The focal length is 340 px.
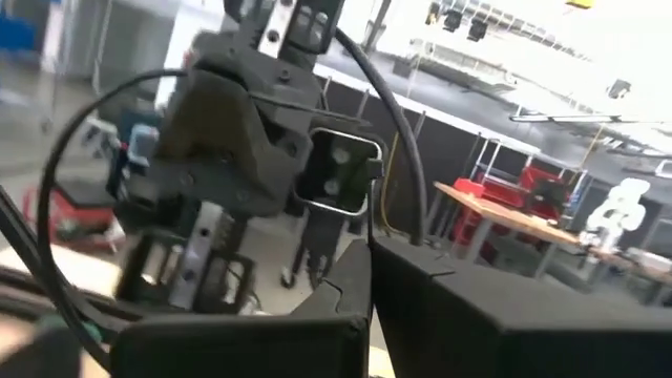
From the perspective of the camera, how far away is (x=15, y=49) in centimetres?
316.7

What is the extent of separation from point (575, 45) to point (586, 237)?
217.8 cm

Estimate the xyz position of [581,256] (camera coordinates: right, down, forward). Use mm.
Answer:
(2063, 554, 2845)

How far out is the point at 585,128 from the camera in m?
4.528

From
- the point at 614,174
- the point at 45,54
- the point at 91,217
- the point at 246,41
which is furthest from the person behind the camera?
the point at 614,174

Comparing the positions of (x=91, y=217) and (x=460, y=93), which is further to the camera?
(x=460, y=93)

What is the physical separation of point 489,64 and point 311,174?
4679 mm

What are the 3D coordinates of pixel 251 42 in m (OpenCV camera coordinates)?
(-0.044, -0.076, 0.172)

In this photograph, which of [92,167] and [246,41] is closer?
[246,41]

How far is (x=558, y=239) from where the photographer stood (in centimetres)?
262.0

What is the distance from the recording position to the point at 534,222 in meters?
3.008

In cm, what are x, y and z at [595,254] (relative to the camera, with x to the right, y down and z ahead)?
(197.9, 48.5, 257.3)

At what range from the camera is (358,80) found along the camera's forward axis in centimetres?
444.4

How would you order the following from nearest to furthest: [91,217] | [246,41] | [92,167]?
[246,41], [91,217], [92,167]

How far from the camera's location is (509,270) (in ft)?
10.919

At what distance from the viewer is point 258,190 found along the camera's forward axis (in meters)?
0.152

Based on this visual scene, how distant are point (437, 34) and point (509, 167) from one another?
1.909 meters

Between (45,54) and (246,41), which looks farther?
(45,54)

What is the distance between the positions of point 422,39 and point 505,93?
4.382ft

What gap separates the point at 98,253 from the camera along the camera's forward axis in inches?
79.82

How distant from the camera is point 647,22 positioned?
9.876ft

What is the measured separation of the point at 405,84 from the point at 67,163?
3881 mm

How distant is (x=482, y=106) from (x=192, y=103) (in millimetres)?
5028
